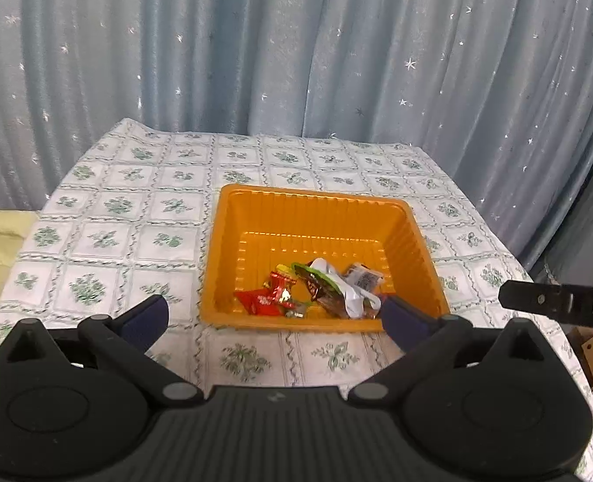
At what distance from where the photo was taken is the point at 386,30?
2.108 feet

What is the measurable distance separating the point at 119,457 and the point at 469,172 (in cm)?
114.1

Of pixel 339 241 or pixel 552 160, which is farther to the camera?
pixel 552 160

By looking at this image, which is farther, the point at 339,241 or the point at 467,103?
the point at 467,103

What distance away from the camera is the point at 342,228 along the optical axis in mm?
482

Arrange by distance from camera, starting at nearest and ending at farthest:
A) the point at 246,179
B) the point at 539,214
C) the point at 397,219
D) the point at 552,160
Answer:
the point at 397,219, the point at 246,179, the point at 552,160, the point at 539,214

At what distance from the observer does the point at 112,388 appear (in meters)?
0.056

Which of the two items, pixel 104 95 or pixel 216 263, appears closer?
pixel 216 263

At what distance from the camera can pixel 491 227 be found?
1277mm

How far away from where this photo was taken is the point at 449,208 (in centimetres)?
60.5

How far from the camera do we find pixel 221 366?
0.324 meters

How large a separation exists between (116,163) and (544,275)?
1639 millimetres

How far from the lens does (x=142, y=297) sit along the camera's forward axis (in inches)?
14.33

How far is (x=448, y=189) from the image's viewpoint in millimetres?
664

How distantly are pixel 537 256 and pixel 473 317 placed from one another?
119.1 cm

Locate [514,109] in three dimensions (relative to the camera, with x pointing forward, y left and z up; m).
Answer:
(0.754, -0.659, 0.374)

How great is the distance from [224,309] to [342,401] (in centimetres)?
29.4

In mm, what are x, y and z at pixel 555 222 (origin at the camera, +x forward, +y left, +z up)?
(1102, -1146, 54)

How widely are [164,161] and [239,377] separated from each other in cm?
44.6

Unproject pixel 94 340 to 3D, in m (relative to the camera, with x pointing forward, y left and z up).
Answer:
(0.075, 0.055, -0.029)

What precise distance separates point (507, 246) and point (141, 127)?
4.910 ft

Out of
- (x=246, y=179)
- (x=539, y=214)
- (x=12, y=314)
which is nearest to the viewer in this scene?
(x=12, y=314)

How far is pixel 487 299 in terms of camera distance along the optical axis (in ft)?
1.457
